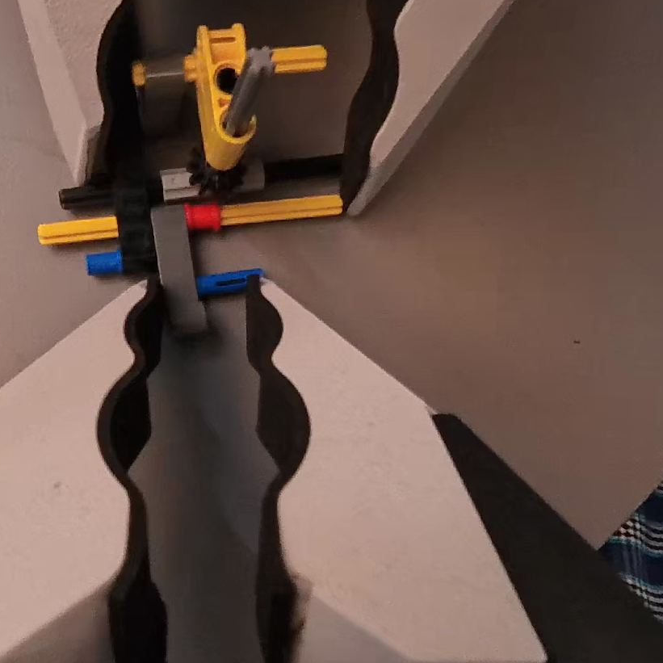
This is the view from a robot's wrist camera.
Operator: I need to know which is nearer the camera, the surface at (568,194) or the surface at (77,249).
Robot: The surface at (77,249).
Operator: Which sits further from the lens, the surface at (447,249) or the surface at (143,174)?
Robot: The surface at (447,249).
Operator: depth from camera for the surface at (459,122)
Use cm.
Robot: 17.7 cm.
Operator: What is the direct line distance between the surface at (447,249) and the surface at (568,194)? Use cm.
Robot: 3.6 cm.
